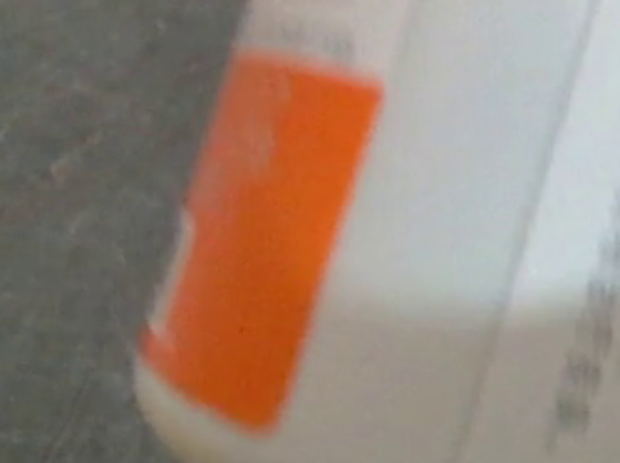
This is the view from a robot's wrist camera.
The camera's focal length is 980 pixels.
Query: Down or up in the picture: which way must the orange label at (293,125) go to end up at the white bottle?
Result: down
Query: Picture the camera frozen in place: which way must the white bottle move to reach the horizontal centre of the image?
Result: left
